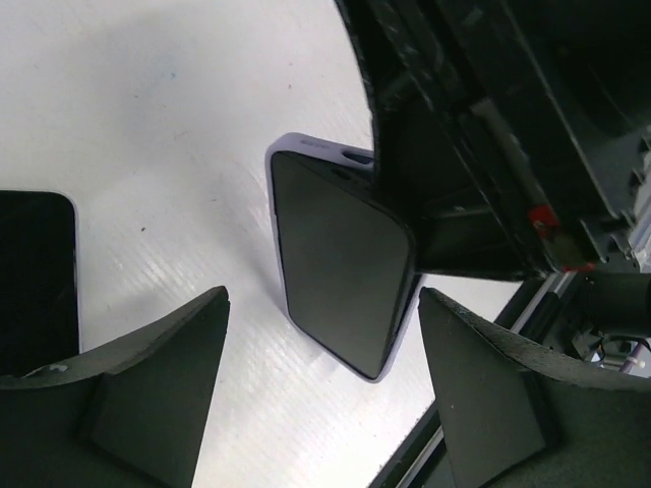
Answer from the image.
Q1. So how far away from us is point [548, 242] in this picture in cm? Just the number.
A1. 9.0

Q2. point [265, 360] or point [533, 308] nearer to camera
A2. point [265, 360]

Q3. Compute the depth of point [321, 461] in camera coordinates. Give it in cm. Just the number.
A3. 26.2

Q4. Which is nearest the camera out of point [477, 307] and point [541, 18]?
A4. point [541, 18]

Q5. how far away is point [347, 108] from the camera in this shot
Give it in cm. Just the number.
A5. 29.0

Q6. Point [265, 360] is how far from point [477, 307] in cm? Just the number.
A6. 18.9

